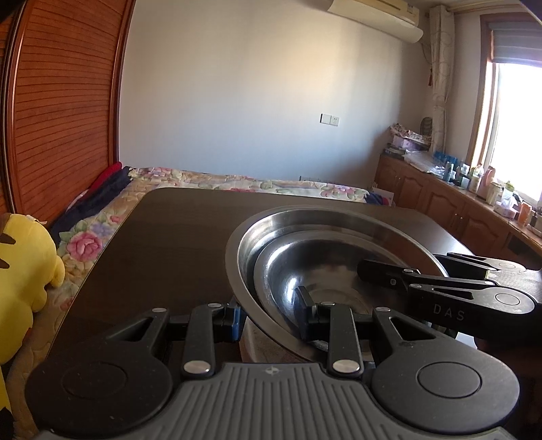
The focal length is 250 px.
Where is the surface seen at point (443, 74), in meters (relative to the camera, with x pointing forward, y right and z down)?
(1.447, 1.451, -1.376)

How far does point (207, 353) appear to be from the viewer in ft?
0.216

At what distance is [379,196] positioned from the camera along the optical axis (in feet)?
4.794

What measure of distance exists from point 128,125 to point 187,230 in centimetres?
203.7

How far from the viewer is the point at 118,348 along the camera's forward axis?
2.41 inches

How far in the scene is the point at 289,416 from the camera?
4.4 centimetres

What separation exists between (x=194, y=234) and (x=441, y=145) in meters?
2.211

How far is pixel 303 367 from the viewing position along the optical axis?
0.061 metres

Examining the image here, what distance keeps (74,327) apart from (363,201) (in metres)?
1.454

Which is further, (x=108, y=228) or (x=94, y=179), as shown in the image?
(x=94, y=179)

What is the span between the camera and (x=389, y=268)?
17.9 cm

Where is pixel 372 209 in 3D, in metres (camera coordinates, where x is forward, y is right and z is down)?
(0.537, 0.223, -0.059)

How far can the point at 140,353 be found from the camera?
0.061 m

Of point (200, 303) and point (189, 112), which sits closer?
point (200, 303)

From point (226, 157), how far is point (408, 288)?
2.084 meters

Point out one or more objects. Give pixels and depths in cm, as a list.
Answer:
- nested steel bowls [325,257]: 21.5 cm
- dark table [176,237]: 33.0 cm

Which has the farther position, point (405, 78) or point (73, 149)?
point (405, 78)

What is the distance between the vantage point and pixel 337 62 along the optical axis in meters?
1.731
